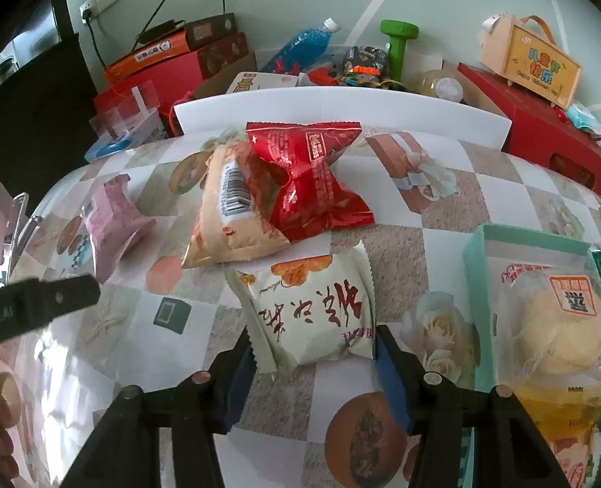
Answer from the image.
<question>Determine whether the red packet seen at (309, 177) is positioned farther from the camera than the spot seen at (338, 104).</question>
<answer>No</answer>
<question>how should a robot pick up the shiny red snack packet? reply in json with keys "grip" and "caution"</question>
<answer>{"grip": "pinch it lightly across the middle or by a crimped end", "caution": "don't squeeze hard, the wrapper could burst or the contents could get crushed"}</answer>
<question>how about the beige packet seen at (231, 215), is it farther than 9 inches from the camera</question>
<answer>No</answer>
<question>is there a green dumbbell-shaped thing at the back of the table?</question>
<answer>yes, there is</answer>
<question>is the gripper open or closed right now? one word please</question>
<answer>open</answer>
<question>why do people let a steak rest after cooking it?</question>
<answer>resting helps the meat hold onto its juices when you cut it.</answer>
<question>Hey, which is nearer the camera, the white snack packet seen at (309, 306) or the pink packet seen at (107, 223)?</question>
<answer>white snack packet</answer>
